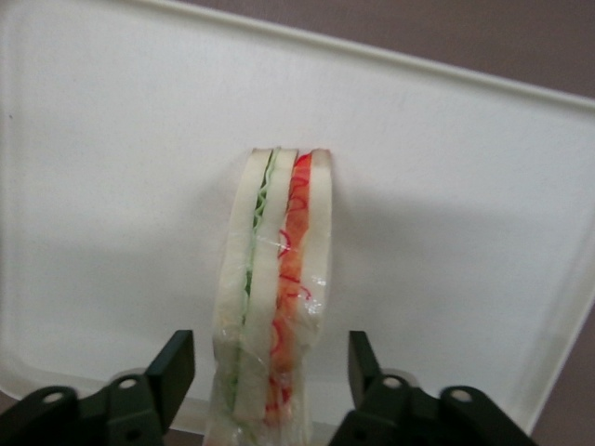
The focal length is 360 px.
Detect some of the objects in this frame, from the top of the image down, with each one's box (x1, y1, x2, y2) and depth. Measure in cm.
1. white plastic tray: [0, 0, 595, 437]; 22.8 cm
2. wrapped sandwich: [205, 149, 331, 446]; 15.0 cm

